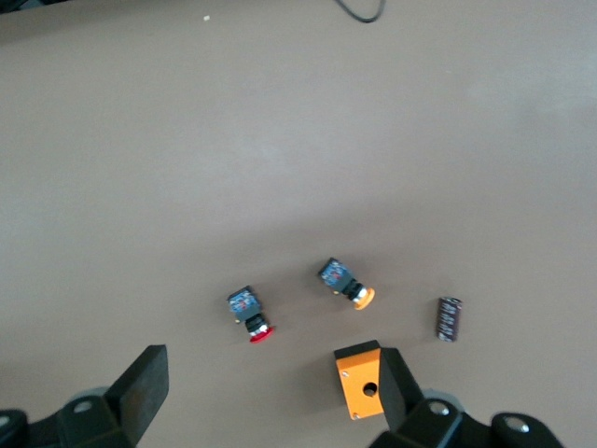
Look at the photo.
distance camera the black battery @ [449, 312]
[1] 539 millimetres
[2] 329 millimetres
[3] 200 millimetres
1
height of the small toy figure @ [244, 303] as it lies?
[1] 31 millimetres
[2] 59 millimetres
1
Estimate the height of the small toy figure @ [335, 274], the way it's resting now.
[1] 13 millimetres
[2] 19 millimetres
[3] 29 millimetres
3
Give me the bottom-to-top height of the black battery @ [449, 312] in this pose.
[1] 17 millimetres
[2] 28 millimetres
2
